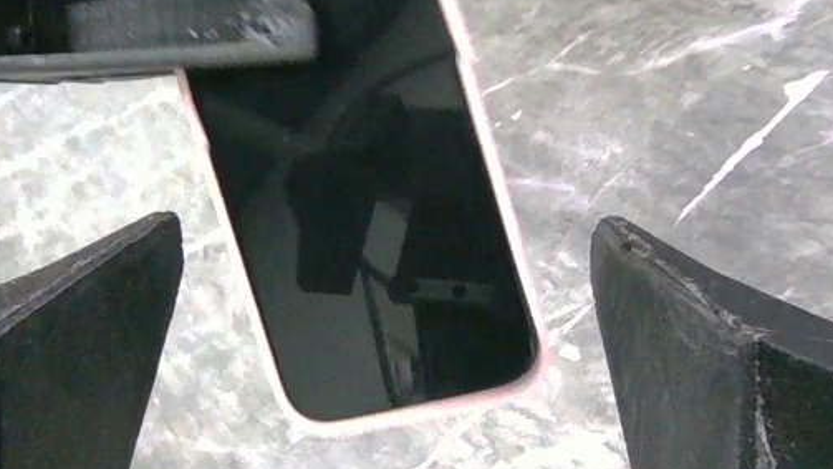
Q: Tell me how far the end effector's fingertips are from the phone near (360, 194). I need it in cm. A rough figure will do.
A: ~4 centimetres
